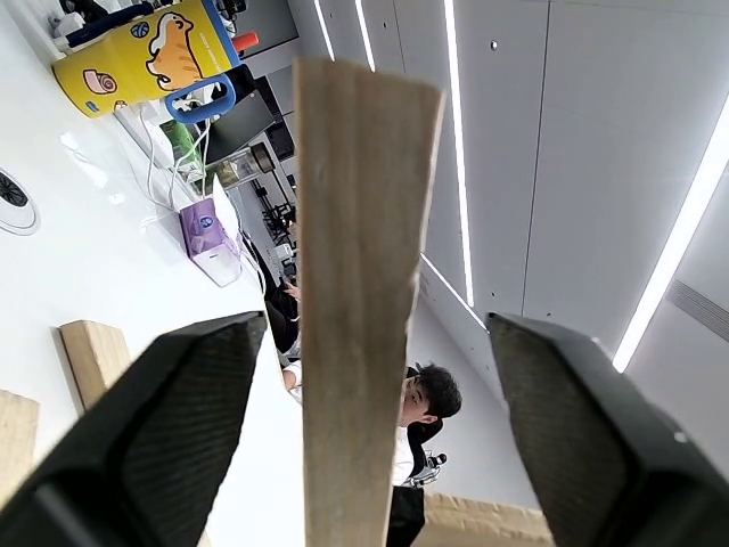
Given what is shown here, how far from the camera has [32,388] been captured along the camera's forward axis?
0.667 feet

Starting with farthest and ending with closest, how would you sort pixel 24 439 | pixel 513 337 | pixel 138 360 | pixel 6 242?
pixel 6 242
pixel 24 439
pixel 513 337
pixel 138 360

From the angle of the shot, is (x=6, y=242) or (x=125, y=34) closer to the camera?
(x=6, y=242)

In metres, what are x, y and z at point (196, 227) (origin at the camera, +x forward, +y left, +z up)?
(0.583, 0.296, 0.120)

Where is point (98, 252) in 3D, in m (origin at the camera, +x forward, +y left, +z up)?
(0.332, 0.262, 0.044)

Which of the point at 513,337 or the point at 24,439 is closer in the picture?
the point at 513,337

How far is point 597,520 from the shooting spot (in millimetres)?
54

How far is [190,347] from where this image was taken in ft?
0.22

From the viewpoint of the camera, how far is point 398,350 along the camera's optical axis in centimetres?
6.8

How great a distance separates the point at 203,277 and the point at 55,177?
27.2cm

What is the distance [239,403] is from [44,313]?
24.9cm

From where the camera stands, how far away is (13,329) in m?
0.21

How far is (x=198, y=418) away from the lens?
0.217 ft

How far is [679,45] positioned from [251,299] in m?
2.20

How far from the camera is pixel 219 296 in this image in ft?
2.01

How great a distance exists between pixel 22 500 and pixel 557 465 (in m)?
0.08

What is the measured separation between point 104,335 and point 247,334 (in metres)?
0.24

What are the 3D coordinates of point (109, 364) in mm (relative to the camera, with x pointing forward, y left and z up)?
(249, 188, -47)

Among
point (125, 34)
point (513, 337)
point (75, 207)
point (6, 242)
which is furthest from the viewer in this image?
point (125, 34)

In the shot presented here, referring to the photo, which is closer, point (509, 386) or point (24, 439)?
point (509, 386)

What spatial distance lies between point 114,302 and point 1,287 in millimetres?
107

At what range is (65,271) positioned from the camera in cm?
27.7

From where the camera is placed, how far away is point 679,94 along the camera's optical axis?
165.2 cm
